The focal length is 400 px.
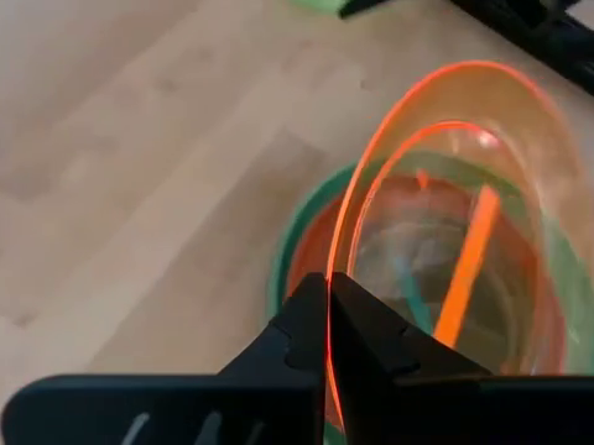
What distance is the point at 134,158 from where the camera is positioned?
307 millimetres

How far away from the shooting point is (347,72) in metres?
0.39

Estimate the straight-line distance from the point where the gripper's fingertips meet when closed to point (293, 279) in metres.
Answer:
0.14

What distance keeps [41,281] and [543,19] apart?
0.56m

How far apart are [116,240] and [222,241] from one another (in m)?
0.07

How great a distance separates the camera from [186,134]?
325 millimetres

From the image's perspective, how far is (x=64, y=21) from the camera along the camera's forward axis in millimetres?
335

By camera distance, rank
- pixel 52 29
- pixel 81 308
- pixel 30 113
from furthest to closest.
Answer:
pixel 52 29, pixel 30 113, pixel 81 308

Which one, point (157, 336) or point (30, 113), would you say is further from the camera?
point (30, 113)

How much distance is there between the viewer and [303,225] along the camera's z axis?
0.27 metres

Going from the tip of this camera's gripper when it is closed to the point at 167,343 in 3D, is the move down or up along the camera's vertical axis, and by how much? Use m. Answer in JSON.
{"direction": "down", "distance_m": 0.061}

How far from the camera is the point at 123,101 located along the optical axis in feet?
1.06

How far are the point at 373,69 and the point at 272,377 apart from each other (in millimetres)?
395

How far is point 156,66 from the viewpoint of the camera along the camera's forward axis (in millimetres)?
341

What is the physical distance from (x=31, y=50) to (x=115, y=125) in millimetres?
97

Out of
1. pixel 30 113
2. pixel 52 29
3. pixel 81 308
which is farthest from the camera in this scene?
pixel 52 29

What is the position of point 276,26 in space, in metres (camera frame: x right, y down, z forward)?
(-0.020, -0.191, 0.390)

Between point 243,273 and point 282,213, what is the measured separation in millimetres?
59

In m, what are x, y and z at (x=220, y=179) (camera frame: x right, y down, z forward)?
(-0.061, -0.034, 0.318)

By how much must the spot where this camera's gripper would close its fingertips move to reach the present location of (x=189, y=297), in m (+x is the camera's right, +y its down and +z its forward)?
(-0.082, 0.033, 0.170)

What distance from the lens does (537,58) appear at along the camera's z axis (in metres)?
0.47

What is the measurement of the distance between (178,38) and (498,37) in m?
0.36

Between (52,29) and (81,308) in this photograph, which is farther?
(52,29)

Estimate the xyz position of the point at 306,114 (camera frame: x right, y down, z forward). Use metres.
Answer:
(0.008, -0.097, 0.362)

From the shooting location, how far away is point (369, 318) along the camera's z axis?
7.7cm

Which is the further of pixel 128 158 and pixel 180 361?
pixel 128 158

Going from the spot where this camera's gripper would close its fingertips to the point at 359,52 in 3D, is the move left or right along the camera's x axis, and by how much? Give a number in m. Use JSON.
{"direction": "right", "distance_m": 0.056}
